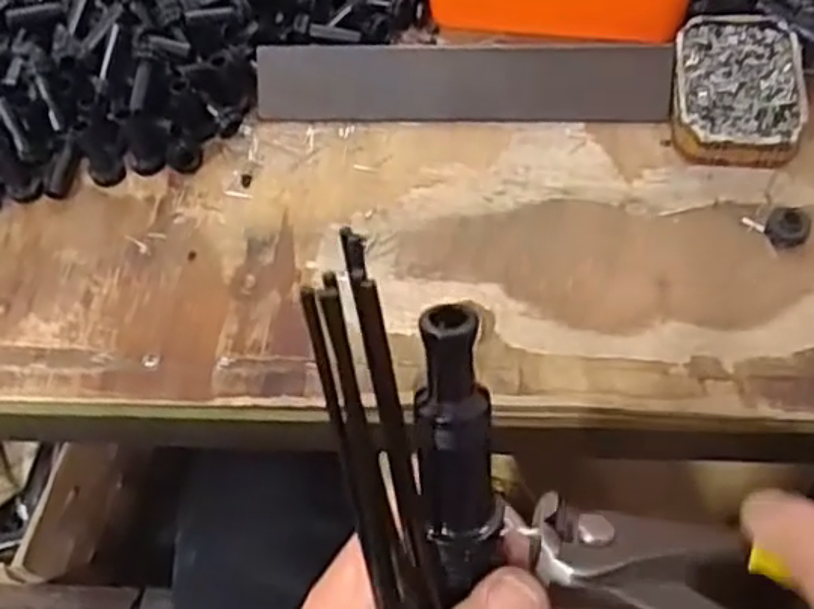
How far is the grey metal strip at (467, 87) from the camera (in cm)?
46.3
